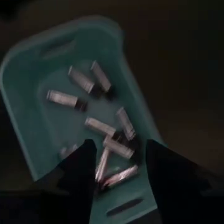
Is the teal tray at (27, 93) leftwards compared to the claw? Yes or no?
yes

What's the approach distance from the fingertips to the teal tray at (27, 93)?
0.092 meters

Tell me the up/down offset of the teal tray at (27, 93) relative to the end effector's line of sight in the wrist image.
up 0.007 meters

